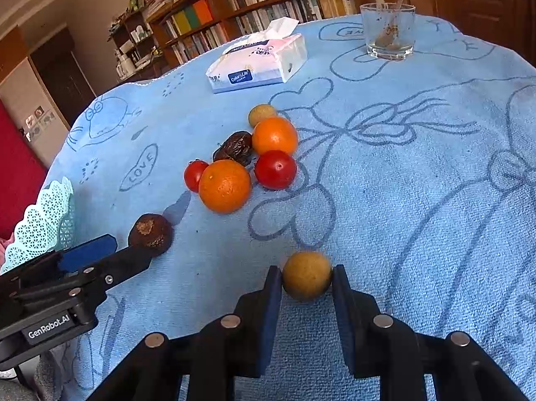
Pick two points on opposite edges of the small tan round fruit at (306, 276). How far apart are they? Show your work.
Physical size ≈ 2.3 cm
Opposite edges: (306, 251), (306, 300)
Size in the image = 300 - 251 = 49 px
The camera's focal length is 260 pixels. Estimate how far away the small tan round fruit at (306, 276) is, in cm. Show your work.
Distance = focal length × physical size / size in the image = 260 × 2.3 / 49 = 12.2 cm
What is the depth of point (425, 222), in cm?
13.8
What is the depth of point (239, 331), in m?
0.072
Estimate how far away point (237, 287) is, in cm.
14.5
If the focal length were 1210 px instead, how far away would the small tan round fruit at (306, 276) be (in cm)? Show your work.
Distance = focal length × physical size / size in the image = 1210 × 2.3 / 49 = 56.8 cm
